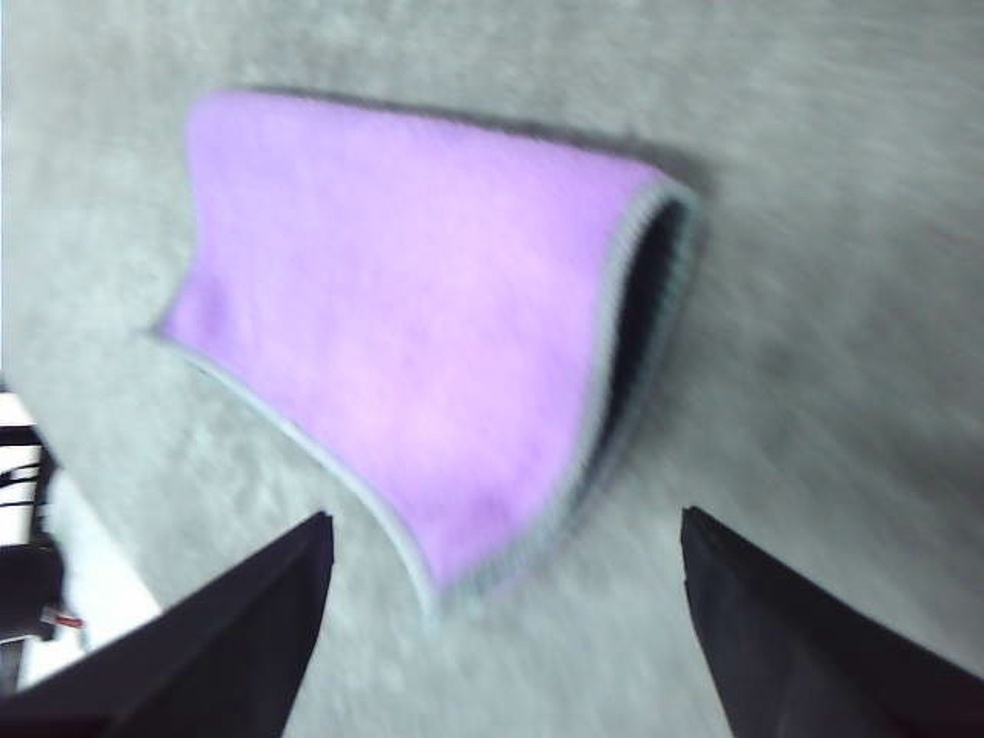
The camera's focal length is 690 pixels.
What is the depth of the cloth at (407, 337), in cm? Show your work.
True span ≈ 11.9 cm
Edges: (372, 509), (453, 122)
Span in pixels = √((453 - 372)² + (509 - 122)²) = 395 px
Depth = focal length · true span / span in pixels = 690 · 11.9 / 395 = 20.8 cm
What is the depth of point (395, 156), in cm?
21.0
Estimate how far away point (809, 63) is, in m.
0.143
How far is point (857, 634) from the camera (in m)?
0.083
